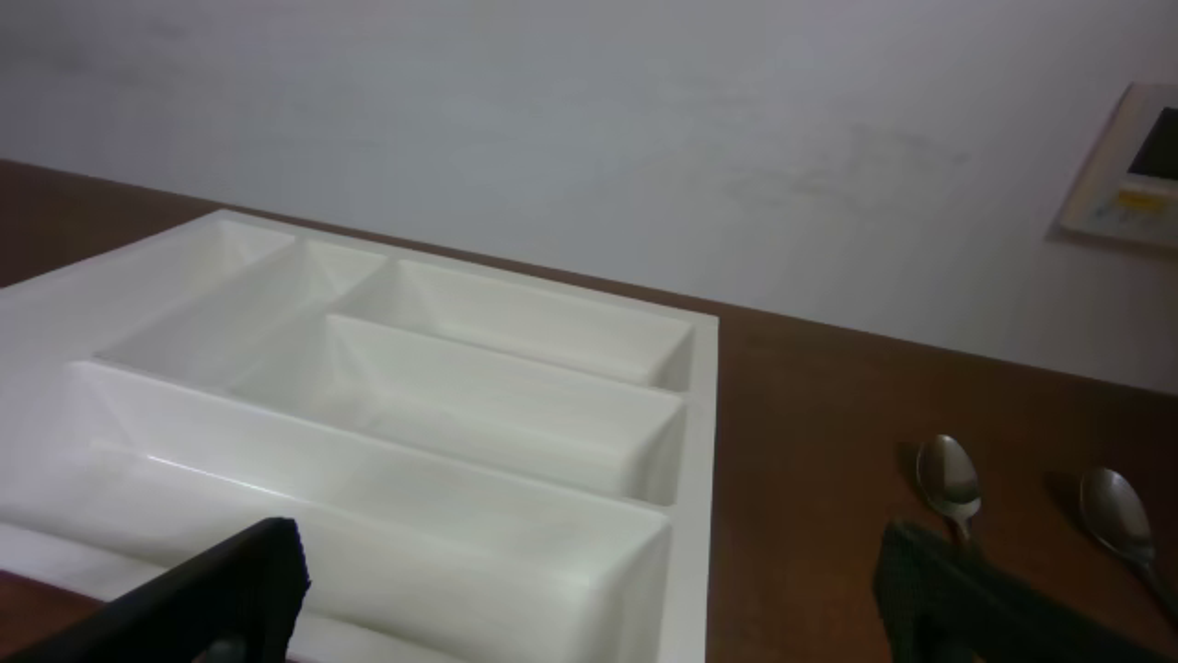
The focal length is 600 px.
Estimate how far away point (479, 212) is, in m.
0.623
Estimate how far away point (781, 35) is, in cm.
49.8
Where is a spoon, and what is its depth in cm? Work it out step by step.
Location: (947, 477)
Edges: (931, 506), (977, 483)
Apparent size = √((977 - 931)² + (506 - 483)²) = 51 px
Actual size ≈ 3.5 cm
Depth = focal length × actual size / apparent size = 600 × 3.5 / 51 = 41.2 cm
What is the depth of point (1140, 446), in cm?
48.5
